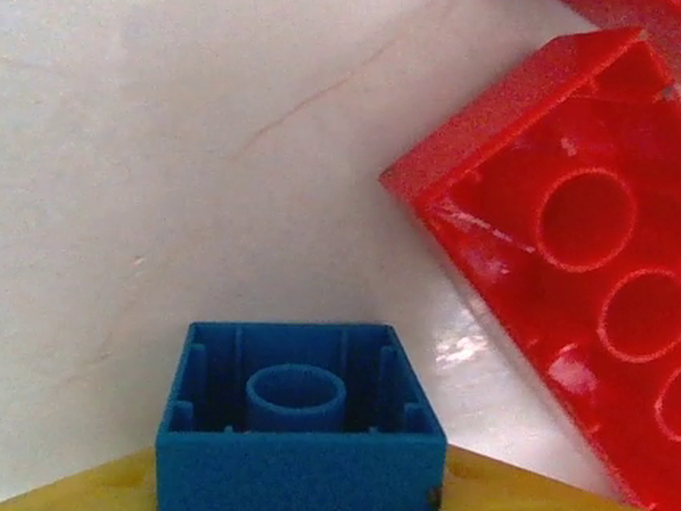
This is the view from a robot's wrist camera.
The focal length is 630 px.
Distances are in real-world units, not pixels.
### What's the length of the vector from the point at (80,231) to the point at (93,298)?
about 1.0 cm

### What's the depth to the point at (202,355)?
about 8.8 cm

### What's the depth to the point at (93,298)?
about 9.1 cm

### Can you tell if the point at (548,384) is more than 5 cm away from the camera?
yes

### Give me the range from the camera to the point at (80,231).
about 8.8 cm

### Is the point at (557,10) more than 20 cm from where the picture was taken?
no

